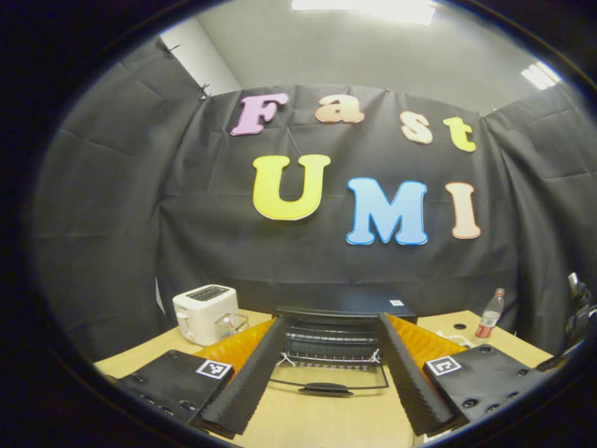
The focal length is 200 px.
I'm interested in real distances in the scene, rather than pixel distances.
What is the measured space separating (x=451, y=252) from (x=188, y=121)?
64.36 inches

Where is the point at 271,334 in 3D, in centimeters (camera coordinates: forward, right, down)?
(11.4, -2.1, 8.3)

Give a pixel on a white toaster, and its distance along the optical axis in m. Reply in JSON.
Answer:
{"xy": [205, 314], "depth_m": 0.474}

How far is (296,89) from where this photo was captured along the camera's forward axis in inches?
36.77

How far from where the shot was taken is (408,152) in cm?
80.0

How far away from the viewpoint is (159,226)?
2.749 ft

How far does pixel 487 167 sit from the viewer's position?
0.70m

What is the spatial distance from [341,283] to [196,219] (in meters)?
0.74

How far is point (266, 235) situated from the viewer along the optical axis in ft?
2.72

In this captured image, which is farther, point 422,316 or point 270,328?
point 422,316

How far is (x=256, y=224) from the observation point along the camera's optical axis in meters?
0.84

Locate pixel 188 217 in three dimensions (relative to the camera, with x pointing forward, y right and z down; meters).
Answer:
(0.873, -0.549, -0.039)

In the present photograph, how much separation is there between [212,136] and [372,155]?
859mm

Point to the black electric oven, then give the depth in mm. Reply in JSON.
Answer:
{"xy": [337, 311], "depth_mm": 417}

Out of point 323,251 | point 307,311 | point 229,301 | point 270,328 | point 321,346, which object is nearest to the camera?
point 270,328

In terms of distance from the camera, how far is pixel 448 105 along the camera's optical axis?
0.78m

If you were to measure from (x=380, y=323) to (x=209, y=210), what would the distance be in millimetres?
902

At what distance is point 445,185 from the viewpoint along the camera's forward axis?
744mm

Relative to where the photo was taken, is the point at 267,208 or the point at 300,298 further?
the point at 267,208
